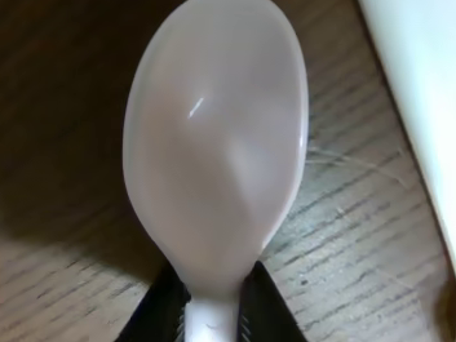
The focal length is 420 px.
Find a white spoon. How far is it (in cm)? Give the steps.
Location: (217, 105)
Edges: (125, 181), (299, 181)
Apparent span = 299 - 125 = 174 px
Physical span ~ 3.4 cm
Depth = focal length * physical span / apparent span = 420 * 3.4 / 174 = 8.2 cm
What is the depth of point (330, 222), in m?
0.09
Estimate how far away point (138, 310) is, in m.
0.07
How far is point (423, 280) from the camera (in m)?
0.10
